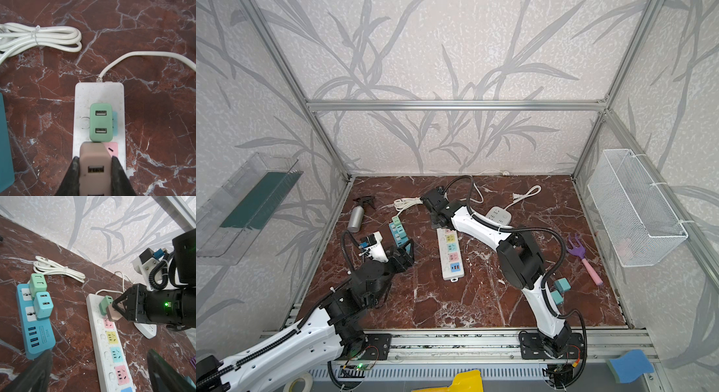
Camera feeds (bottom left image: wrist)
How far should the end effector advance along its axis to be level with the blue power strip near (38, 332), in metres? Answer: 0.107 m
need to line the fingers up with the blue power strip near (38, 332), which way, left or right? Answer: left
